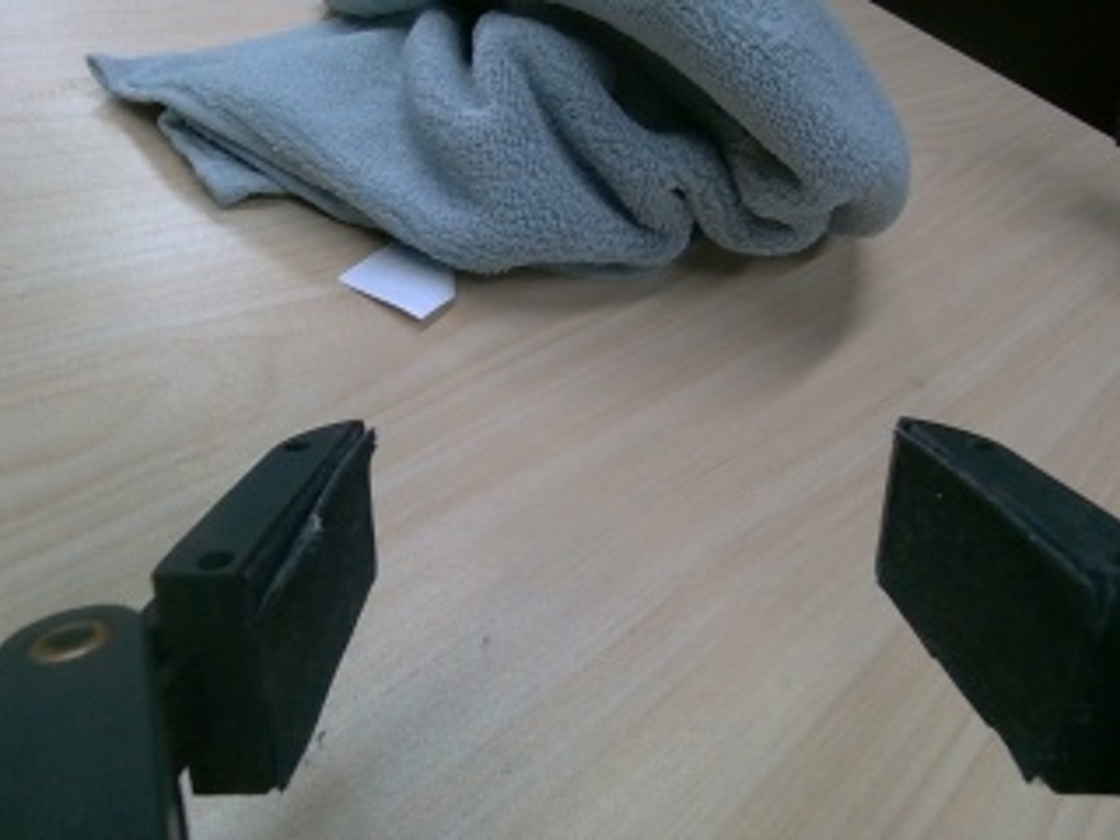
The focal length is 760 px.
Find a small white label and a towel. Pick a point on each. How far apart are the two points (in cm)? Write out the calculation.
Small white label: pixel (400, 281), depth: about 21.8 cm
Towel: pixel (547, 124), depth: about 21.8 cm
Offset across the image: about 6.2 cm
Depth offset = 21.8 - 21.8 = 0.0 cm
Straight-line distance = sqrt(offset across the image^2 + depth offset^2) = sqrt(6.2^2 + 0.0^2) = 6.2 cm
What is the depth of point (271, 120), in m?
0.221
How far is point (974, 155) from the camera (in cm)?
41.3
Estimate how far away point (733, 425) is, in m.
0.216
